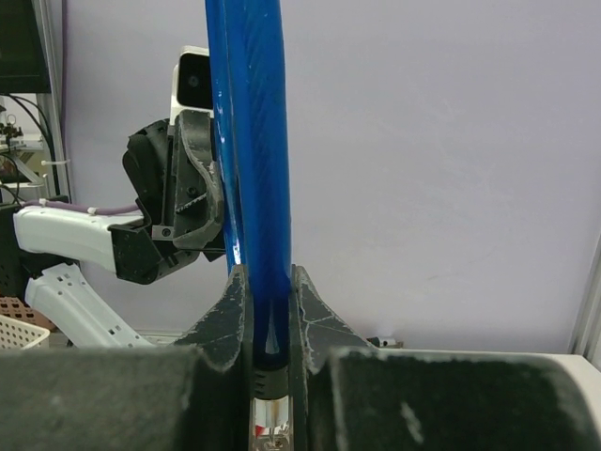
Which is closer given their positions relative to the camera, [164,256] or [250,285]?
[250,285]

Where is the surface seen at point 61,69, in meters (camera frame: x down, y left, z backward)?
(-0.265, 0.407, -0.667)

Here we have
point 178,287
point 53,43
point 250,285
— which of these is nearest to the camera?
point 250,285

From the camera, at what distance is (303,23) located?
66.4cm

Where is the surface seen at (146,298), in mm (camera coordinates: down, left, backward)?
(148, 314, -807)

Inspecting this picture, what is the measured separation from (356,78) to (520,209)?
15.27 inches

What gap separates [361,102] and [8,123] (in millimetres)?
3700

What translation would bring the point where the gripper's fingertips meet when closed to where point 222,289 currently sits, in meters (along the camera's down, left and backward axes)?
(0.111, 0.148, -0.656)

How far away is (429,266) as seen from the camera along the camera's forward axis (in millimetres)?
800

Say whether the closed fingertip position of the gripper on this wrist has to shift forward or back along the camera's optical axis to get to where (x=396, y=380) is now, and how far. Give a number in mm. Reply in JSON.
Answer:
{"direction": "back", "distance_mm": 116}

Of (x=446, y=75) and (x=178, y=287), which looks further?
(x=178, y=287)

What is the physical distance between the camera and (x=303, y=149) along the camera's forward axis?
0.726 meters

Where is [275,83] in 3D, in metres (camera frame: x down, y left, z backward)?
(-0.034, 0.006, -0.096)

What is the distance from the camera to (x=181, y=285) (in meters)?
0.800

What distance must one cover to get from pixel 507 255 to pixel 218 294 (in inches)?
22.32

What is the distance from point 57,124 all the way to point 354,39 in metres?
0.524

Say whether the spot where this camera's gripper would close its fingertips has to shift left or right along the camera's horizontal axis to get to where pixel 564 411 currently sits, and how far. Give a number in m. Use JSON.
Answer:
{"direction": "right", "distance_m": 0.031}

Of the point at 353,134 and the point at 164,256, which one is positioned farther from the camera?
the point at 353,134

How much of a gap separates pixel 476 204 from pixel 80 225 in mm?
656

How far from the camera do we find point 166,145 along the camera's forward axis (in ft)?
1.186

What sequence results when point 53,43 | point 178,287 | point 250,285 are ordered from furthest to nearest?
point 178,287 → point 53,43 → point 250,285

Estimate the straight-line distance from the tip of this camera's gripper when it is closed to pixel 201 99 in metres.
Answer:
0.213

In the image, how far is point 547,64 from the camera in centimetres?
69.0

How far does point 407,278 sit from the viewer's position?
80.7 centimetres

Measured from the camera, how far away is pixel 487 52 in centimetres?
68.3

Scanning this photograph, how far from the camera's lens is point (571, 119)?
2.359 ft

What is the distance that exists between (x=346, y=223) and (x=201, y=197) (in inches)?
20.77
